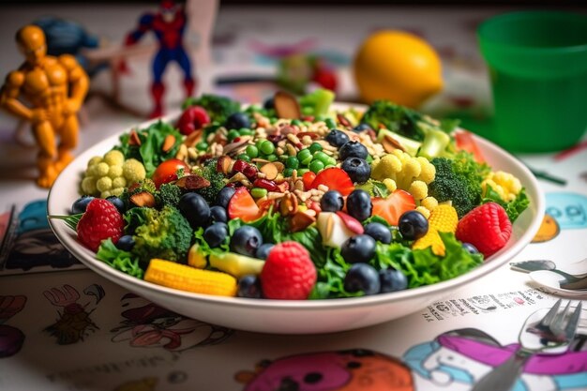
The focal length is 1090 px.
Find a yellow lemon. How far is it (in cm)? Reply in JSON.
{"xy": [398, 68], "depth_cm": 79.5}
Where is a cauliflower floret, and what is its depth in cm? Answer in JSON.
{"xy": [503, 185], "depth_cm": 60.8}
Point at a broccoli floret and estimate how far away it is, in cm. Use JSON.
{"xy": [158, 233], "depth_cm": 53.3}
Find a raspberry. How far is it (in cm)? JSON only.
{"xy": [288, 273], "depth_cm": 50.1}
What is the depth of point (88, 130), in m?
0.80
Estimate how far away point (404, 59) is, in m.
0.79
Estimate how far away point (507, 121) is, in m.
0.76
